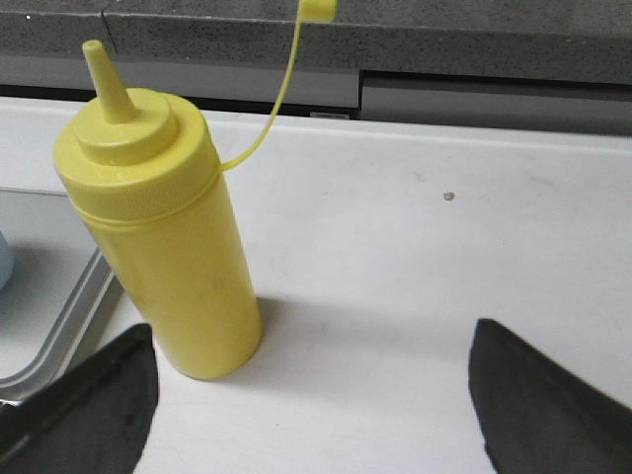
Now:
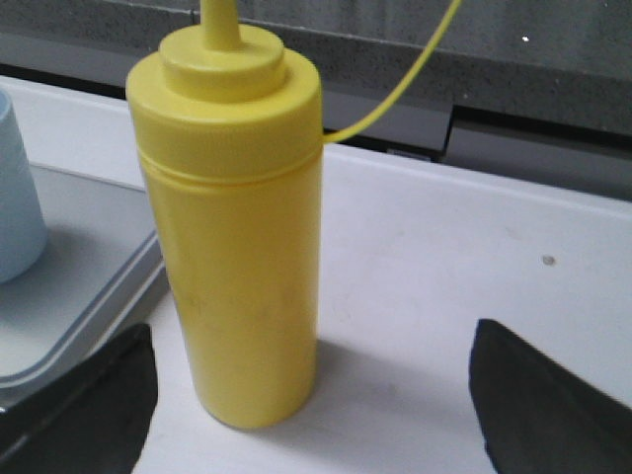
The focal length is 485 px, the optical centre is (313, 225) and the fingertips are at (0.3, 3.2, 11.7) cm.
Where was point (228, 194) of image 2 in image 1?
[152, 228]
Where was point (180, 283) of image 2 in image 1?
[130, 290]
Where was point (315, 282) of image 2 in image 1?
[241, 266]
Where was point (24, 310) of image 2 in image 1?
[10, 320]
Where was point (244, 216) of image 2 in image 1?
[169, 240]
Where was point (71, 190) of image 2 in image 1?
[24, 206]
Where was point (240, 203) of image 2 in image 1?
[164, 231]
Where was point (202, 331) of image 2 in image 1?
[156, 319]
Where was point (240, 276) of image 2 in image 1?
[175, 280]
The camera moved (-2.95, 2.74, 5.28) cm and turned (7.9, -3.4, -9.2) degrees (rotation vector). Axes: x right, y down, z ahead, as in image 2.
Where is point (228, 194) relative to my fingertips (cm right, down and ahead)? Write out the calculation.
Same point in image 1: (152, 228)
Lens distortion: small
Corrected for the turn = (152, 228) rotated by (-7.9, 3.4, 9.2) degrees = (179, 271)
Shift in y = 271 - 194 = 77 px
Pixels from centre = 271 - 225 = 46 px
Depth = (focal length * move down - pixels from centre * move ahead) / shift = (485 * 2.74 - 46 * 5.28) / 77 = (1328.9 - 242.88) / 77 = 1086.02 / 77 = 14.1 cm
Right of the camera = (x - centre x) * depth / focal length = (228 - 313) * 14.1 / 485 = -2.5 cm
Down from the camera = (y - centre y) * depth / focal length = (194 - 225) * 14.1 / 485 = -0.9 cm
Offset = (right, down, depth) - fingertips = (-2.5, -0.9, 14.1) - (0.3, 3.2, 11.7) = (-2.8, -4.1, 2.4) cm
Is that point where the fingertips would close? no
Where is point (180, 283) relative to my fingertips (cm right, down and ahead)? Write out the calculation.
Same point in image 1: (130, 290)
Lens distortion: small
Corrected for the turn = (130, 290) rotated by (-7.9, 3.4, 9.2) degrees = (145, 329)
Shift in y = 329 - 283 = 46 px
Pixels from centre = 329 - 225 = 104 px
Depth = (focal length * move down - pixels from centre * move ahead) / shift = (485 * 2.74 - 104 * 5.28) / 46 = (1328.9 - 549.12) / 46 = 779.78 / 46 = 17.0 cm
Right of the camera = (x - centre x) * depth / focal length = (180 - 313) * 17.0 / 485 = -4.7 cm
Down from the camera = (y - centre y) * depth / focal length = (283 - 225) * 17.0 / 485 = 2.0 cm
Offset = (right, down, depth) - fingertips = (-4.7, 2.0, 17.0) - (0.3, 3.2, 11.7) = (-5.0, -1.2, 5.3) cm
Is that point where the fingertips would close? no
